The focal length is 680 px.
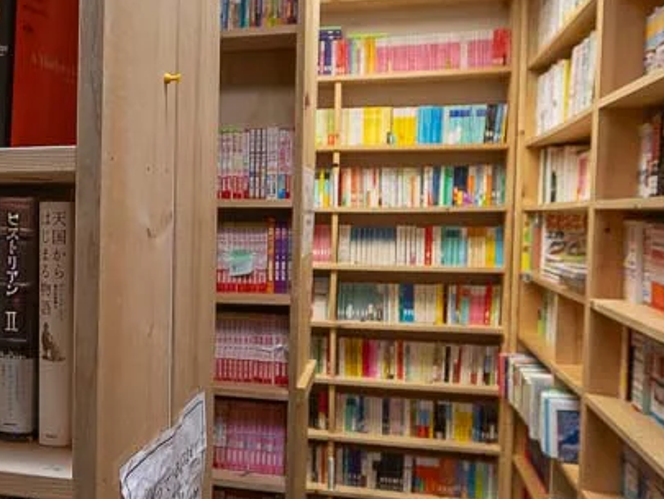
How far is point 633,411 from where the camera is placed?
214 cm

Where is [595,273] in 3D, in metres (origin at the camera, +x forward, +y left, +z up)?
(2.28, -0.74, -0.07)

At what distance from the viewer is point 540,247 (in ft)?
9.75

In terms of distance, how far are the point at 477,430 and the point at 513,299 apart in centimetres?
63

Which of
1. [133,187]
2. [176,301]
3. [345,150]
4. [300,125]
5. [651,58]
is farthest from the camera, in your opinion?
[345,150]

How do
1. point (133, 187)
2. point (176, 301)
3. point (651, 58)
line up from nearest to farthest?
1. point (133, 187)
2. point (176, 301)
3. point (651, 58)

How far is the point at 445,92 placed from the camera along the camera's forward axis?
3.40 m

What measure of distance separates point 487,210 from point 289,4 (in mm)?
1737

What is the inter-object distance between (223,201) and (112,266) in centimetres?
122

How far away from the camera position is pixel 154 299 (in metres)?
0.79

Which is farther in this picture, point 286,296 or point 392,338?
point 392,338

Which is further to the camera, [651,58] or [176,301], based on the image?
[651,58]

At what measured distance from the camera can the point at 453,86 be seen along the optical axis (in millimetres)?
3397

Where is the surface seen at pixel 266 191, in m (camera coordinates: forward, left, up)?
(1.86, 0.19, 0.16)

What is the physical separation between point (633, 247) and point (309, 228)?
0.93 m

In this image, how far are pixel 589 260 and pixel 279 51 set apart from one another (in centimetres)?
112

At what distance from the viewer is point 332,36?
3211 mm

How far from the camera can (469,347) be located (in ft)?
11.0

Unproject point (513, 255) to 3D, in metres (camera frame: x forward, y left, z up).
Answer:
(3.23, -0.73, -0.02)

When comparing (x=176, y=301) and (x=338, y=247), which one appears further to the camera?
(x=338, y=247)

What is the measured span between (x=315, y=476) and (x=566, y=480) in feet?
3.65

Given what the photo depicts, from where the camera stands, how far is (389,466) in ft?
10.9

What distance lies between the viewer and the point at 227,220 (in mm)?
2004
